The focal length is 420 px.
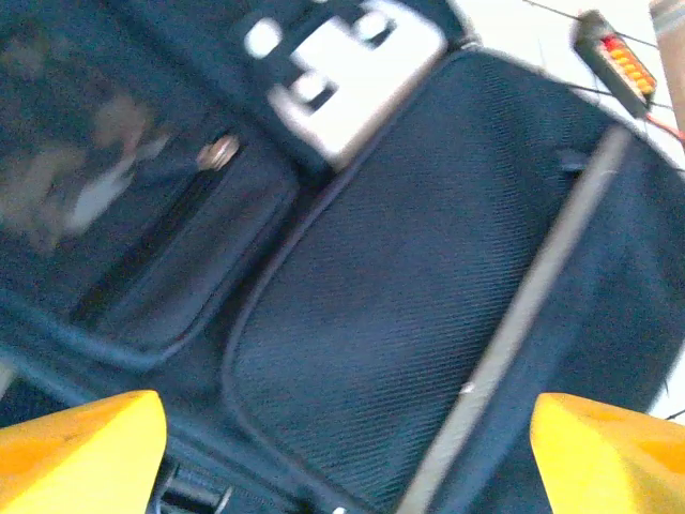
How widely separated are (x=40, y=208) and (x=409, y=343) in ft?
0.543

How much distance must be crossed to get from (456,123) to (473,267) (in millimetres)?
79

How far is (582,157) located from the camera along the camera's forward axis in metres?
0.222

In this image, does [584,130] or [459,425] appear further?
[584,130]

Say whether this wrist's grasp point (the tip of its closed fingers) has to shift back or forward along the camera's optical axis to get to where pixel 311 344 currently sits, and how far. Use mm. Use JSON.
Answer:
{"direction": "forward", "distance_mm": 84}

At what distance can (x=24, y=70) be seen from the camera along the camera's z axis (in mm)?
177

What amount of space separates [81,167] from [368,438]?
16.8 cm

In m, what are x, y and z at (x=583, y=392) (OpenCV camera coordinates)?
(0.110, 0.060, 0.190)

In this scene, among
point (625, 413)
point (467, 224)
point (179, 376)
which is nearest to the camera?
point (625, 413)

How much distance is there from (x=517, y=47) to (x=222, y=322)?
1.516 feet

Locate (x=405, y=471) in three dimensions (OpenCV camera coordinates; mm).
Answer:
(27, 87, 173)

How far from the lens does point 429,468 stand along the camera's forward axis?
6.79 inches

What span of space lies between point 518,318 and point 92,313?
7.17 inches

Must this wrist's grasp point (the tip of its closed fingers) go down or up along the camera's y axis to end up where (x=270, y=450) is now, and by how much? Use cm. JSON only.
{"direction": "down", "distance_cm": 4.0}

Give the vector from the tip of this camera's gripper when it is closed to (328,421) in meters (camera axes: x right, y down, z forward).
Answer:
(-0.007, 0.032, 0.080)

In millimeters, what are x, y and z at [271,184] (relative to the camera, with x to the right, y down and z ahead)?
(-33, -36, 205)

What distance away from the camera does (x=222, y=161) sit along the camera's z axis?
0.201m

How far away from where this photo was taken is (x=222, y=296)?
18.1cm

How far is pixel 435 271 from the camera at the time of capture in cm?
20.2

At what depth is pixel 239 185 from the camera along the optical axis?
0.658 feet

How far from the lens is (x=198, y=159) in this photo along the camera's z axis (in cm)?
19.8

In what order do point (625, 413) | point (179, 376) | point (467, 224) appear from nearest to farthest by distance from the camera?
1. point (625, 413)
2. point (179, 376)
3. point (467, 224)

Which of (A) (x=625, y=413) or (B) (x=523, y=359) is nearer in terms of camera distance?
(A) (x=625, y=413)

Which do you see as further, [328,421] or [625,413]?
[328,421]

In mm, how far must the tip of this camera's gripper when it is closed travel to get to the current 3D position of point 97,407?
50

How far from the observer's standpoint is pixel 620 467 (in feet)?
0.209

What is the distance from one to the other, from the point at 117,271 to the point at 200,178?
0.056m
